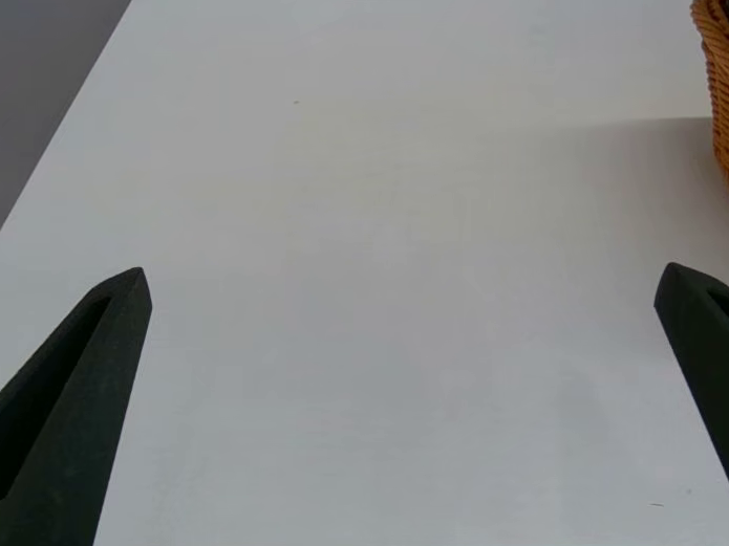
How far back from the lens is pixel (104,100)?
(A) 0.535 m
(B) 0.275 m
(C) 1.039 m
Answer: (A)
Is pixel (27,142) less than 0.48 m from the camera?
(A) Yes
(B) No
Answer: (B)
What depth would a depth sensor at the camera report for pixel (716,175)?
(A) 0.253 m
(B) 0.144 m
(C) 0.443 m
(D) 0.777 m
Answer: (C)
